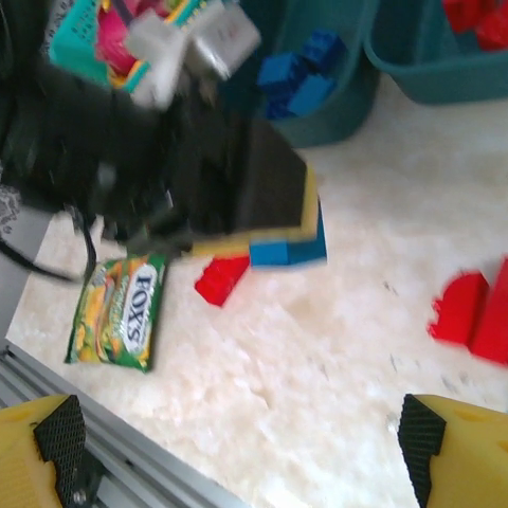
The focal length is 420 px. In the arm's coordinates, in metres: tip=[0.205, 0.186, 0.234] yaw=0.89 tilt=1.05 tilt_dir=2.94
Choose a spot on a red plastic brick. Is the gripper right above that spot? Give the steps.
Red plastic brick: at (222, 274)
Going straight down, the gripper lands at: (469, 432)
Error right in the image ≈ -0.183 m
Error up in the image ≈ 0.145 m
Image right, in the arm's axes = (cos(yaw), sin(yaw)) = (cos(0.89), sin(0.89)) = (0.629, 0.777)
Image up, in the arm's axes = (-sin(yaw), cos(yaw)) = (-0.777, 0.629)
Move = error right * image right + error up * image up = -0.183 * (0.629, 0.777) + 0.145 * (-0.777, 0.629) = (-0.228, -0.051) m
Target = tip + move = (0.205, 0.186) + (-0.228, -0.051) = (-0.023, 0.135) m
Length of the move = sqrt((-0.228)^2 + (-0.051)^2) = 0.234 m
Lined up (within 0.02 m)? 0.234 >= 0.02, so no
